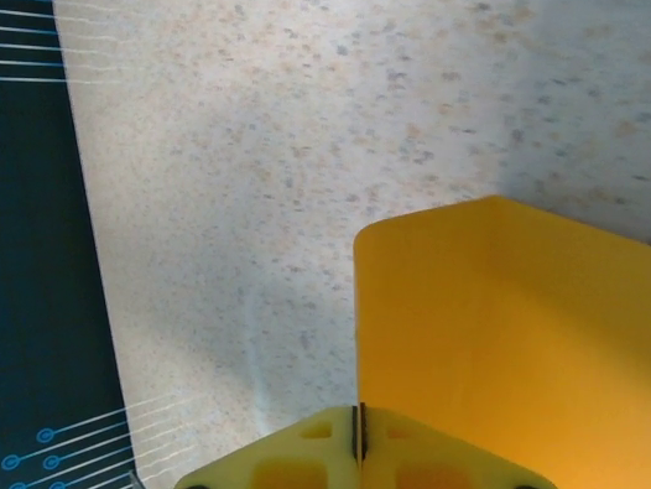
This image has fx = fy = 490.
Query: Pixel (384,178) from pixel (417,149), distance, in m? Leave out the unit.
Result: 0.018
Query: Which is more close to camera, pixel (521,310) or pixel (417,149)?
Result: pixel (521,310)
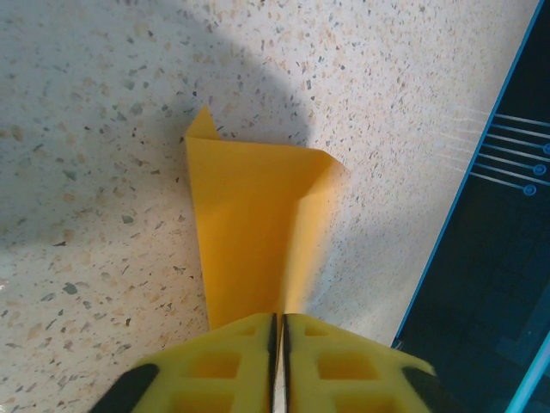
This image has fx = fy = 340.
Query: Pixel (46,261) from pixel (42,71), distance, in m? Leave out the unit.
Result: 0.051
Query: Which is more close to camera, pixel (46,261) or pixel (483,335)?
Result: pixel (46,261)
